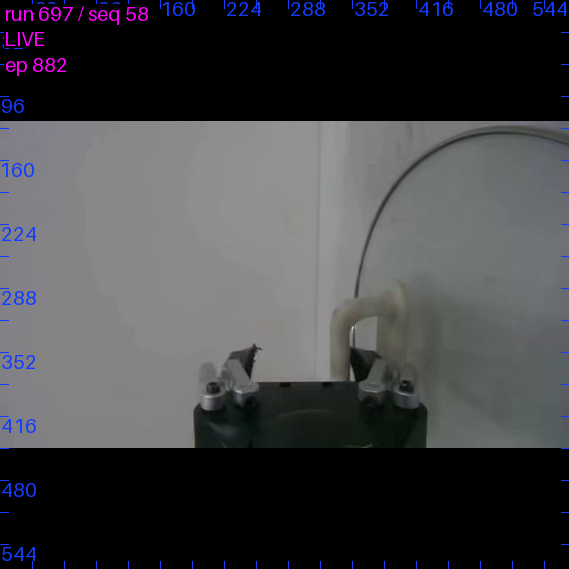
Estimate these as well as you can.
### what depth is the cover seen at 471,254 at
16.1 cm.

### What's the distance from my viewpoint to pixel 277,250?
53.9 cm.

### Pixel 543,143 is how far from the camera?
12.3 cm.

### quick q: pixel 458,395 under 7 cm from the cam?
No.

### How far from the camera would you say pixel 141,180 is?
48.8 cm.

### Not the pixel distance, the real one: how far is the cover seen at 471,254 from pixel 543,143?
5.8 cm.

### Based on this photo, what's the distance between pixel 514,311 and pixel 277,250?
42.8 cm.

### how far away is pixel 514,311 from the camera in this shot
13.6 cm.

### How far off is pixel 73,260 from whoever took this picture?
48.8 cm.

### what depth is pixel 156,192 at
49.4 cm.

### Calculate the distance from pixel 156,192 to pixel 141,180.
2.9 cm.

